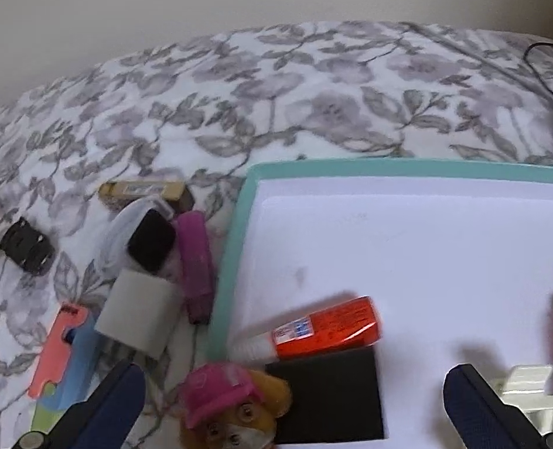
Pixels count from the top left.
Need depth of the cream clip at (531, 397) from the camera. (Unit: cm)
12.0cm

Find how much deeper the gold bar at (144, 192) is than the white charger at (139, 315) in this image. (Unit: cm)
6.4cm

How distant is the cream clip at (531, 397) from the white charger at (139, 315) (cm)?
20.5cm

